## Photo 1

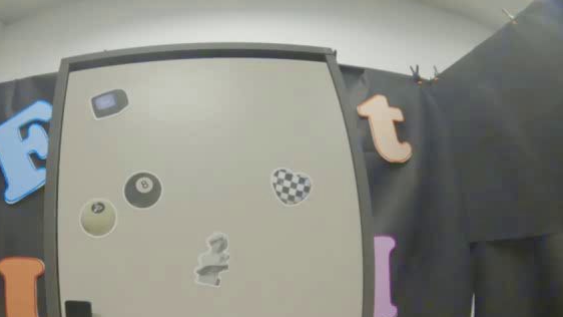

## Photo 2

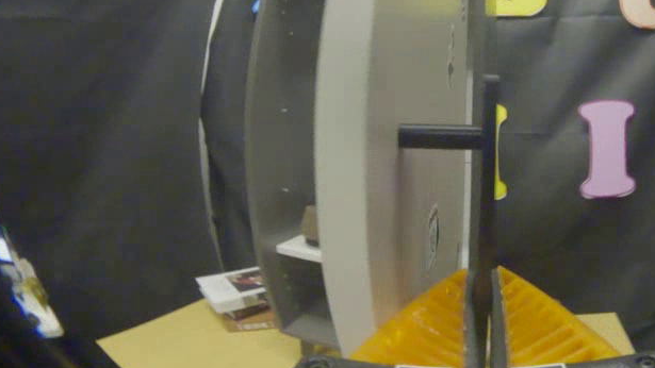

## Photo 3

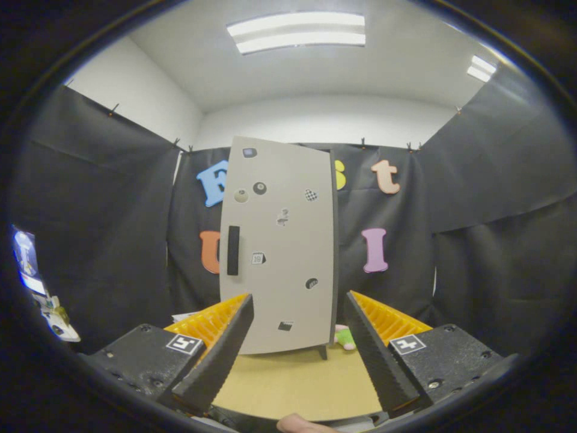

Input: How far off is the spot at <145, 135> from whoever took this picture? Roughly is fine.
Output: The spot at <145, 135> sits about 0.97 m away.
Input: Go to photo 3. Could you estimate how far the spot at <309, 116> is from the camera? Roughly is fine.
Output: Its depth is about 1.63 m.
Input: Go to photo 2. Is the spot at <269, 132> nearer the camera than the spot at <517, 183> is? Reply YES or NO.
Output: YES
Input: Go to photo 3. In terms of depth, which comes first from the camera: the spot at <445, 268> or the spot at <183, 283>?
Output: The spot at <445, 268>.
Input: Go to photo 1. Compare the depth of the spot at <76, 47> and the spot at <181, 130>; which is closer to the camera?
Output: The spot at <181, 130>, it seems.
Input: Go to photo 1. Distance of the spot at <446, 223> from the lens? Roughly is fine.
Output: It's roughly 1.07 m from the lens.
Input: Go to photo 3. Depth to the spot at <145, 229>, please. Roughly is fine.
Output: It's roughly 1.02 m from the lens.
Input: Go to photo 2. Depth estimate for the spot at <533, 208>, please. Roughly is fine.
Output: Close to 0.81 m.
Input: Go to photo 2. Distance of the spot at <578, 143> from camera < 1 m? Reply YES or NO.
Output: YES
